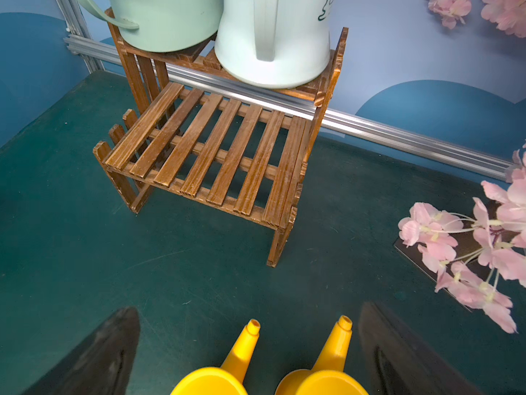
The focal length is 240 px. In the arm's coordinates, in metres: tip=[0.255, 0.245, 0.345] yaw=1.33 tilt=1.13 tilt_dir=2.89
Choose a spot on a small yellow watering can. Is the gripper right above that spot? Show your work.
Small yellow watering can: at (318, 391)
Spot straight below the gripper: (238, 370)
Error right in the image ~ 0.085 m
Error up in the image ~ -0.018 m
Image right, in the arm's axes = (cos(yaw), sin(yaw)) = (cos(1.33), sin(1.33)) = (0.238, 0.971)
Image up, in the arm's axes = (-sin(yaw), cos(yaw)) = (-0.971, 0.238)
Move = error right * image right + error up * image up = 0.085 * (0.238, 0.971) + (-0.018) * (-0.971, 0.238) = (0.038, 0.078) m
Target = tip + move = (0.255, 0.245) + (0.038, 0.078) = (0.293, 0.323) m
Distance to move = sqrt(0.038**2 + 0.078**2) = 0.087 m
Lined up (within 0.02 m)? 0.087 >= 0.02, so no
